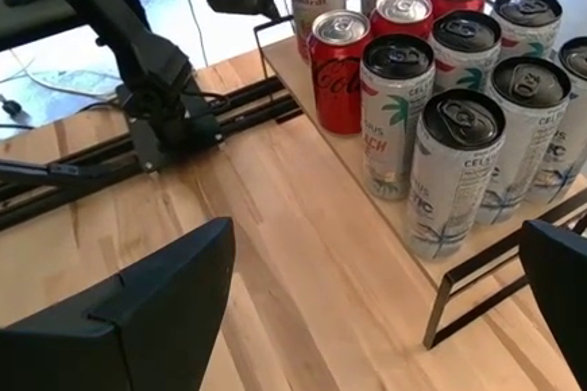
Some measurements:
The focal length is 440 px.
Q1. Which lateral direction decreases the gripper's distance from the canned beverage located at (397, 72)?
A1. Right.

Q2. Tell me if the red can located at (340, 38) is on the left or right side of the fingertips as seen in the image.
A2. Left.

